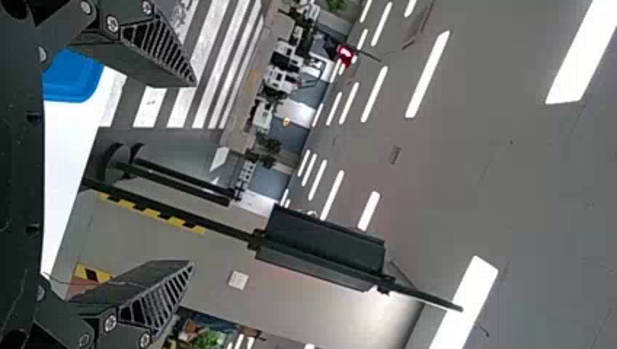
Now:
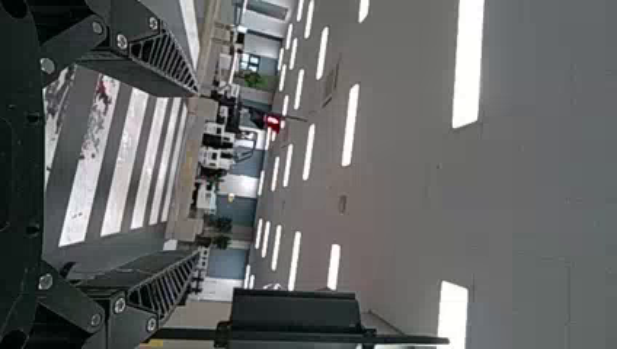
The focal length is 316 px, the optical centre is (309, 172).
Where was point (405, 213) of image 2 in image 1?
[457, 180]
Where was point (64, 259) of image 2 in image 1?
[135, 140]
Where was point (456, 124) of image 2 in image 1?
[550, 100]
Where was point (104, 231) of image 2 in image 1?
[169, 124]
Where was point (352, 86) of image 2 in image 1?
[441, 33]
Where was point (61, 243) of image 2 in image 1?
[135, 124]
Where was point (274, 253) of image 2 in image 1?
[314, 184]
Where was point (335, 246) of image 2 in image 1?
[374, 193]
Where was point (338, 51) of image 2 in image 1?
out of view
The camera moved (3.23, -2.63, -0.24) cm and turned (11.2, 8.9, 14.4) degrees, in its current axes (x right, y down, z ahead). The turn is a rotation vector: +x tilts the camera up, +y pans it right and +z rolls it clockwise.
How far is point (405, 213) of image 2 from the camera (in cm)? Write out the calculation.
Same point in image 1: (457, 180)
Lens distortion: small
With the camera's turn undone = (457, 180) rotated by (-11.2, -8.9, -14.4) degrees = (408, 210)
Disparity in x = 408 - 405 = 3 px, too small to triangulate
Depth by eye ≈ 299.8 cm
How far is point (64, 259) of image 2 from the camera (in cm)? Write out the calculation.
Same point in image 1: (135, 140)
Lens distortion: small
With the camera's turn undone = (135, 140) rotated by (-11.2, -8.9, -14.4) degrees = (67, 258)
Disparity in x = 67 - 64 = 3 px, too small to triangulate
Depth by eye ≈ 215.3 cm
